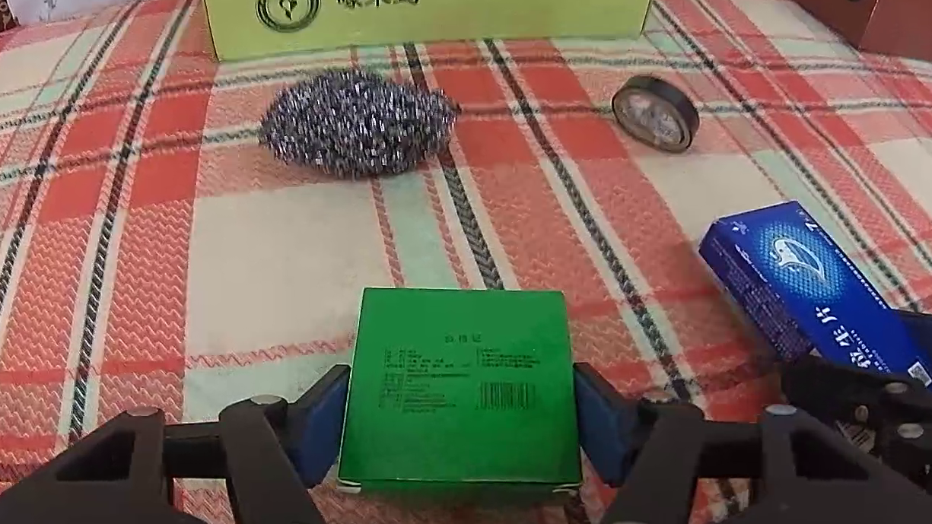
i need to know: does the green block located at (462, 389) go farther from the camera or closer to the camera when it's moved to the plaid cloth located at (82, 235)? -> Farther.
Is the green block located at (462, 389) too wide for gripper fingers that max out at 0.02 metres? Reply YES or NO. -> YES.
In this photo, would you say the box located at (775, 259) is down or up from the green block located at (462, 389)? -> Up.
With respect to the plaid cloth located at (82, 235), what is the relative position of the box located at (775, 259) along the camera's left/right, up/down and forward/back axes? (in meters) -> Right by 0.286 metres, down by 0.009 metres, back by 0.013 metres.
